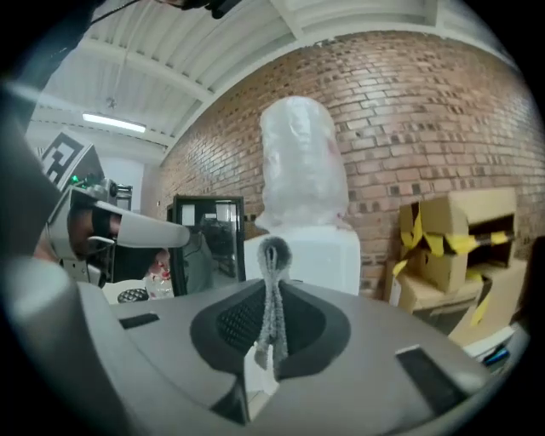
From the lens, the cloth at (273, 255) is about 0.105 m away.
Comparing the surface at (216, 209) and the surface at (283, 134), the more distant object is the surface at (216, 209).
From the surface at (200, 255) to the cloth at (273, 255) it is 0.663 m.
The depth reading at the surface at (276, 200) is 0.378 m.
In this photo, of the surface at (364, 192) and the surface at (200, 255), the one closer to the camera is the surface at (364, 192).
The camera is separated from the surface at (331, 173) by 0.320 m.
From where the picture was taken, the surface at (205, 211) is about 0.639 m away.
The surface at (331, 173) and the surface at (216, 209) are 0.581 m apart.
